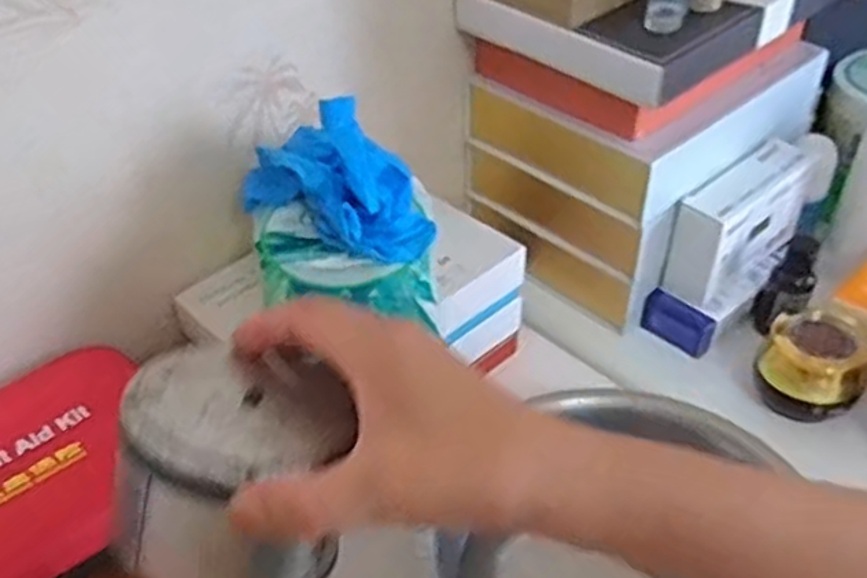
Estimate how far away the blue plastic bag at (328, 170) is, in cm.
50.4
